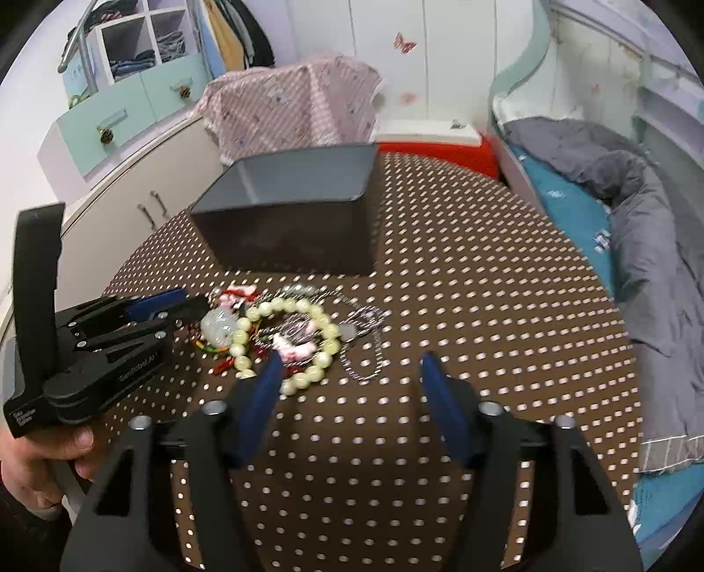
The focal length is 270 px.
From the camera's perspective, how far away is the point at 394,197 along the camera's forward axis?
0.268 m

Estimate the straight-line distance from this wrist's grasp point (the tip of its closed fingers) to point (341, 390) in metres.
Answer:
0.033

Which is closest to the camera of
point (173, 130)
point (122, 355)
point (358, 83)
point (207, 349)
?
point (122, 355)

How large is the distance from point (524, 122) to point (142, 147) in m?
1.618

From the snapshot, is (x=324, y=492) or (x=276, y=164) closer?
(x=324, y=492)

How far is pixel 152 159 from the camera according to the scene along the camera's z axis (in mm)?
634

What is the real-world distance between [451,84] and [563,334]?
159.3 centimetres

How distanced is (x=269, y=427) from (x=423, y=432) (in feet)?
0.288

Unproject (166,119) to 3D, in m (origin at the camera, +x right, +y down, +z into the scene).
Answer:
(-0.707, -0.642, 0.709)

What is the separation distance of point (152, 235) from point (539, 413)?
46.4cm

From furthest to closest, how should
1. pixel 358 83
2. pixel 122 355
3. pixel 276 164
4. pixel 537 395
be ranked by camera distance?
1. pixel 358 83
2. pixel 276 164
3. pixel 537 395
4. pixel 122 355

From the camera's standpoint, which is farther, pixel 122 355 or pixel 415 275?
pixel 415 275

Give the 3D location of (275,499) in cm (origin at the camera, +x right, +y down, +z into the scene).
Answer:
(-4.1, 11.6, 11.1)

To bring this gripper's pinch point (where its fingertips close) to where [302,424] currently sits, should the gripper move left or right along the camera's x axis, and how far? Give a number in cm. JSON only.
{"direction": "left", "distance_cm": 2.9}

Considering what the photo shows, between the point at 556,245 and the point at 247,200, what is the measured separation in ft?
0.881

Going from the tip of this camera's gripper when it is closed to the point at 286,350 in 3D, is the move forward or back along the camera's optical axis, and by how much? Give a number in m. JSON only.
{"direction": "forward", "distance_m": 0.030}

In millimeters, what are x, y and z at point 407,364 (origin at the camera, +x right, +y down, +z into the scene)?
(34, 46, 157)

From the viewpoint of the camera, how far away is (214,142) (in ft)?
2.940

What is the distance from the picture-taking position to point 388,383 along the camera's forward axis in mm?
150

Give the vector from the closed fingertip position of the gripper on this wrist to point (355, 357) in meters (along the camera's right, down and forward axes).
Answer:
(0.002, 0.006, 0.035)

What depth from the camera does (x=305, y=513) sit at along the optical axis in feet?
0.345

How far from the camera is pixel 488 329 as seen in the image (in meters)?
0.162

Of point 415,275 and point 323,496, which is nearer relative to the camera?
point 323,496

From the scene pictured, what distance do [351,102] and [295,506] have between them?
1.341 m

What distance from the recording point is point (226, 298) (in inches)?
7.75

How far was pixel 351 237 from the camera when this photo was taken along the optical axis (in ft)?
0.582

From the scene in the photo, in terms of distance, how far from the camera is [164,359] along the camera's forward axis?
112mm
